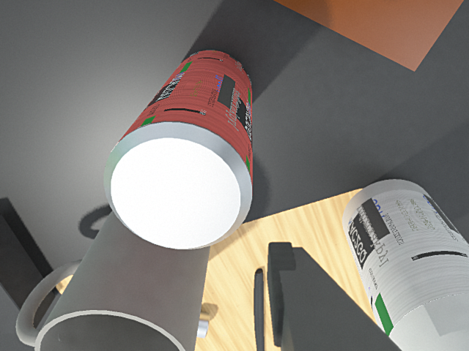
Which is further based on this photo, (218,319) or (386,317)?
(218,319)

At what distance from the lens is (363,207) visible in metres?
0.26

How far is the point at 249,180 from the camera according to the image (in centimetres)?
12.5

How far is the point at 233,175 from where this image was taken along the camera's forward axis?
12.0 centimetres

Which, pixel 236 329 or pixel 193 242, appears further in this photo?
pixel 236 329

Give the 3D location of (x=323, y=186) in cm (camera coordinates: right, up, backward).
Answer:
(6.8, -0.9, -27.5)

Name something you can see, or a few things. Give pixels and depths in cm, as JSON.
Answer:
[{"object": "mug", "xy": [122, 290], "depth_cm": 20.1}, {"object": "bottle", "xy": [410, 265], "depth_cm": 19.9}, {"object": "can", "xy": [187, 157], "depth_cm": 11.8}]

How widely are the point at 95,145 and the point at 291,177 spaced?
0.482 feet

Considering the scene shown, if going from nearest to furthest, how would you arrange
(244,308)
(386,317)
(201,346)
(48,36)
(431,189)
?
1. (386,317)
2. (48,36)
3. (431,189)
4. (244,308)
5. (201,346)

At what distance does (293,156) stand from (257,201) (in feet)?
0.15

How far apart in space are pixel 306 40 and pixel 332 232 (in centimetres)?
15.3

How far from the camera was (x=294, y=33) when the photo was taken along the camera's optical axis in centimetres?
22.3

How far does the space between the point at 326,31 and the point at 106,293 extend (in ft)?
0.66

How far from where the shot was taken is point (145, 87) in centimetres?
24.4

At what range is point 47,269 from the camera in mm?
330

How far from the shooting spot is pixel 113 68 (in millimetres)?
238

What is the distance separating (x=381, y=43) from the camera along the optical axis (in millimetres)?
177

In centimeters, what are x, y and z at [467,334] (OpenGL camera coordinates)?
(10.1, -6.9, -15.8)
